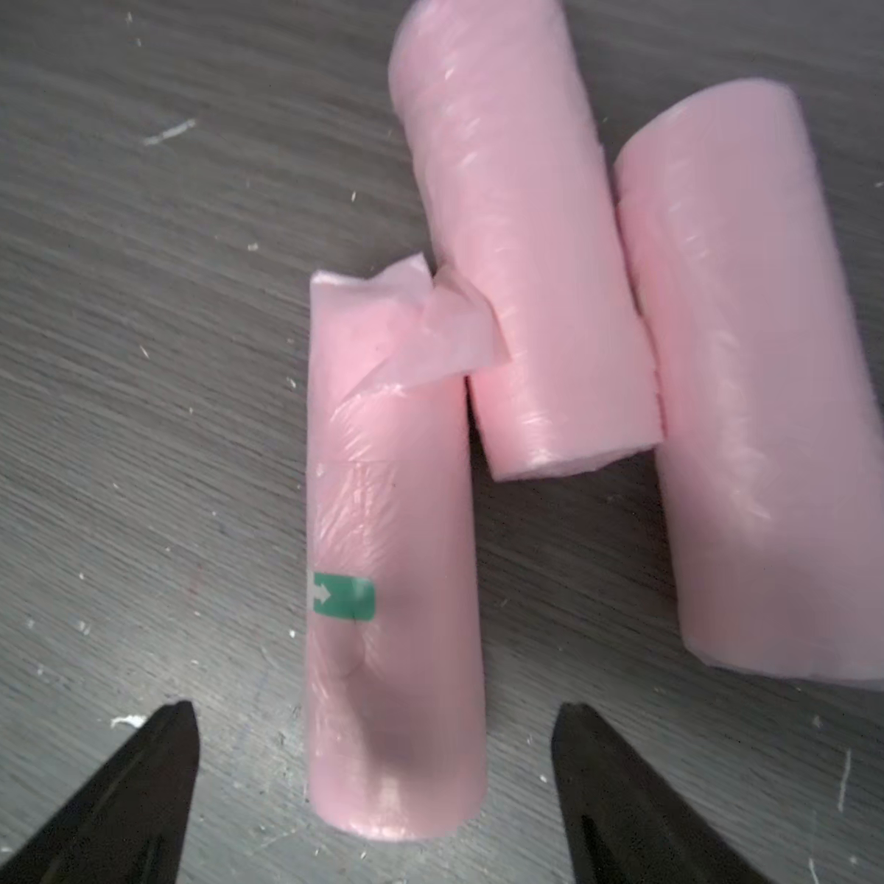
What's the planar correction from the current tool axis to the green-labelled roll near <390, 535>? 0.0 in right / 0.5 in up
How much approach distance remains between the fingertips and the green-labelled roll near <390, 535>? 1.5 in
